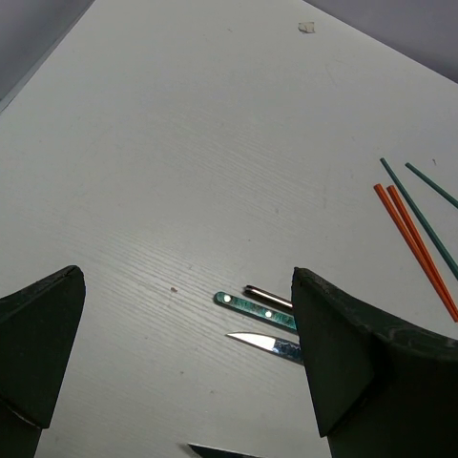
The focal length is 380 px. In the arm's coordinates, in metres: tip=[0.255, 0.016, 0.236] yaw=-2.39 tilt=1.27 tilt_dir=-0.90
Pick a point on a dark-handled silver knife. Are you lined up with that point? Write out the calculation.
Dark-handled silver knife: pixel (288, 350)
Where the gripper would land, going straight down: (136, 335)
Gap right in the image ≈ 0.154 m
Gap up in the image ≈ -0.011 m
Image right, in the arm's axes = (cos(yaw), sin(yaw)) = (cos(-2.39), sin(-2.39)) = (-0.731, -0.683)
Image up, in the arm's axes = (-sin(yaw), cos(yaw)) = (0.683, -0.731)
Move = gap right × image right + gap up × image up = 0.154 × (-0.731, -0.683) + (-0.011) × (0.683, -0.731) = (-0.120, -0.097) m
Goal = tip + move = (0.255, 0.016) + (-0.120, -0.097) = (0.135, -0.081) m
Length of the move = √((-0.120)² + (-0.097)²) = 0.154 m
Lined up (within 0.02 m)? 0.154 ≥ 0.02, so no
